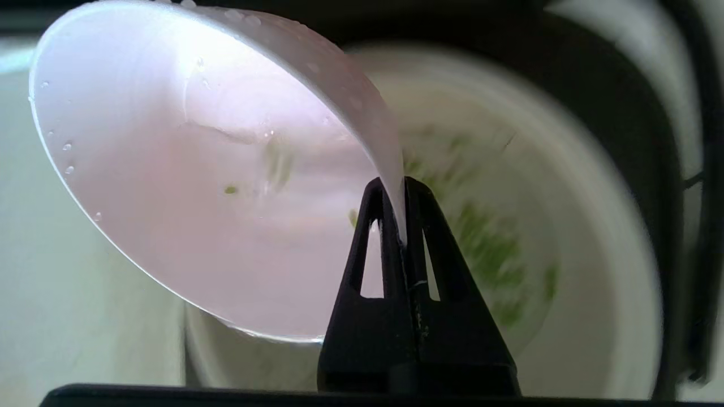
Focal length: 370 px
- Distance of the surface at (320, 233) from the lens, in centimeters? No need to be exact.
- 20 cm.
- How far away does the surface at (284, 229) sit from the point where this was shot, in centimeters? No need to be exact.
- 20 cm.
- Between the surface at (284, 229) and the surface at (320, 233), how far is it, in centimeters? No need to be exact.
- 2 cm.
